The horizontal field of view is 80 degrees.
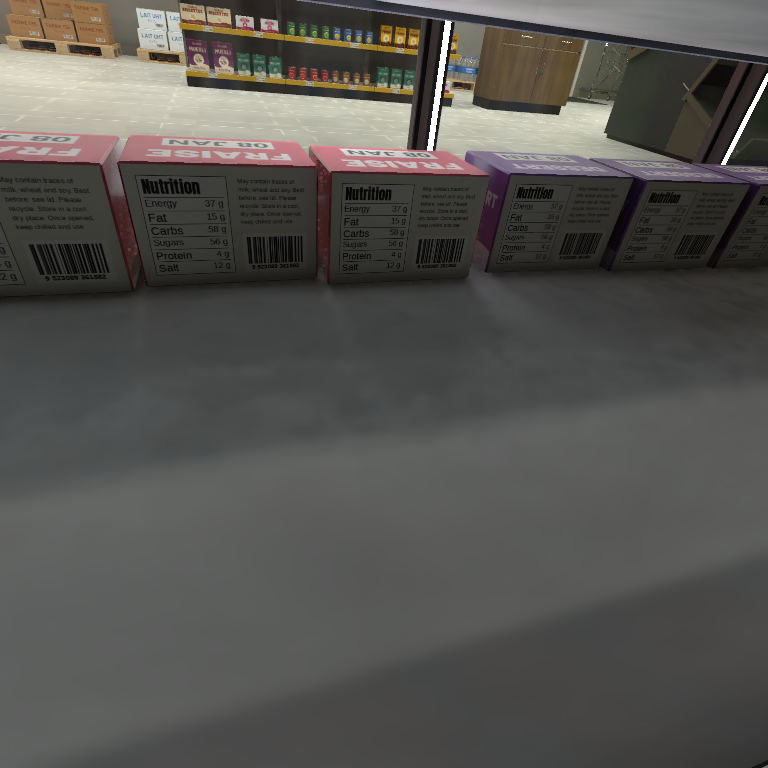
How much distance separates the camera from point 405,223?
1.828 feet

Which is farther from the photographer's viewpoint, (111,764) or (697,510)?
(697,510)

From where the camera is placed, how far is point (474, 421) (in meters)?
0.40

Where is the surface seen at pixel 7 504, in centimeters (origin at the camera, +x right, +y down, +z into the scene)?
(-23.8, 7.6, 28.7)

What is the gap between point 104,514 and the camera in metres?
0.29

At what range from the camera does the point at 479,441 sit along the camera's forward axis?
0.38m

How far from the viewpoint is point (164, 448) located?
1.104ft

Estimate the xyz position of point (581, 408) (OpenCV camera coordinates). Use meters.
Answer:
(0.185, 0.023, 0.424)

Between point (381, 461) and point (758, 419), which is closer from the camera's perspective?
point (381, 461)

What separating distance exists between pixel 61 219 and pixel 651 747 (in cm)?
60.8

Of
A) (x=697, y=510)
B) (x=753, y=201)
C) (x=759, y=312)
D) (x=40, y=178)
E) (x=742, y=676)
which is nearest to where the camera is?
(x=742, y=676)

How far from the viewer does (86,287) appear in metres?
0.50

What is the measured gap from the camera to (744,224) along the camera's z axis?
722 millimetres

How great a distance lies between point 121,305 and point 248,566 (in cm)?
35.6

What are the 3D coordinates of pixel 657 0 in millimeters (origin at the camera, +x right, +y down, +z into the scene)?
(165, -231, 274)

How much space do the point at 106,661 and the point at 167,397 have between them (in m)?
0.21

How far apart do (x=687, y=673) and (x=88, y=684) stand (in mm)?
307

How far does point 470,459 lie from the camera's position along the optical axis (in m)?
0.36

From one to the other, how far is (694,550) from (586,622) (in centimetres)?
10.9

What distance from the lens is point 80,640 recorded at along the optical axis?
0.23 meters

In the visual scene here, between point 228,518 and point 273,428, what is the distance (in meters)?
0.09

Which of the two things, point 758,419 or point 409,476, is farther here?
point 758,419

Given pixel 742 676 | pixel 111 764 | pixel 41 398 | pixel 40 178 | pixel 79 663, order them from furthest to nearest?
pixel 40 178
pixel 41 398
pixel 742 676
pixel 79 663
pixel 111 764
